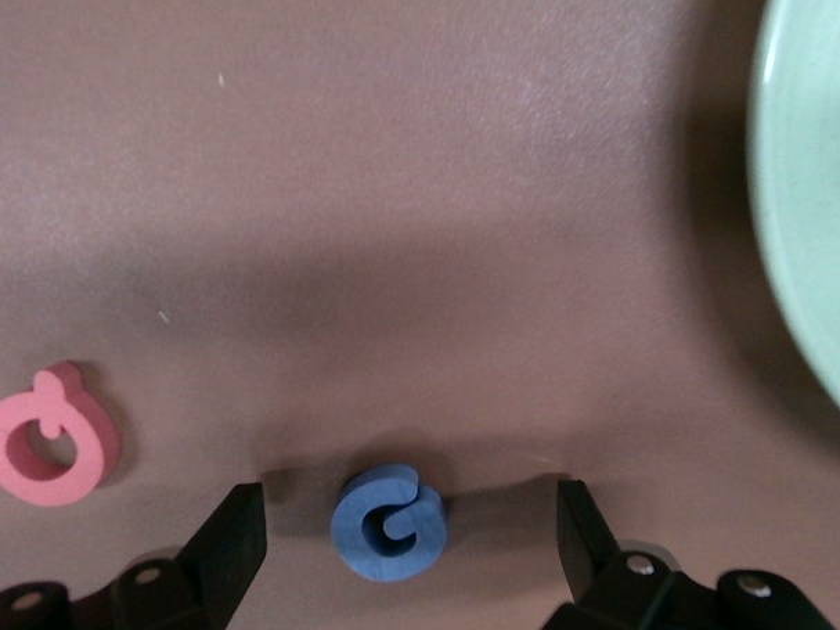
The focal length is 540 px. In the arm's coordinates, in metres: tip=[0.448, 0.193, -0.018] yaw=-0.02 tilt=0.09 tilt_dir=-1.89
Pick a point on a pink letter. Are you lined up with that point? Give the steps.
Pink letter: at (54, 435)
Where the gripper would land: (410, 494)
Error right in the image ≈ -0.091 m
Error up in the image ≈ 0.030 m
Image right, in the arm's axes = (cos(yaw), sin(yaw)) = (cos(-0.02), sin(-0.02)) = (1.000, -0.020)
Image up, in the arm's axes = (-sin(yaw), cos(yaw)) = (0.020, 1.000)
Move = error right · image right + error up · image up = -0.091 · (1.000, -0.020) + 0.030 · (0.020, 1.000) = (-0.090, 0.032) m
New position = tip + move = (0.448, 0.193) + (-0.090, 0.032) = (0.358, 0.225) m
Distance to move = √((-0.090)² + 0.032²) = 0.096 m
Lined up (within 0.02 m)? 0.096 ≥ 0.02, so no
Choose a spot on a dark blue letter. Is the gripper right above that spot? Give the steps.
Dark blue letter: at (388, 522)
Where the gripper would land: (410, 494)
Error right in the image ≈ -0.004 m
Error up in the image ≈ 0.003 m
Image right, in the arm's axes = (cos(yaw), sin(yaw)) = (cos(-0.02), sin(-0.02)) = (1.000, -0.020)
Image up, in the arm's axes = (-sin(yaw), cos(yaw)) = (0.020, 1.000)
Move = error right · image right + error up · image up = -0.004 · (1.000, -0.020) + 0.003 · (0.020, 1.000) = (-0.004, 0.003) m
New position = tip + move = (0.448, 0.193) + (-0.004, 0.003) = (0.444, 0.196) m
Distance to move = √((-0.004)² + 0.003²) = 0.005 m
Lined up (within 0.02 m)? 0.005 < 0.02, so yes
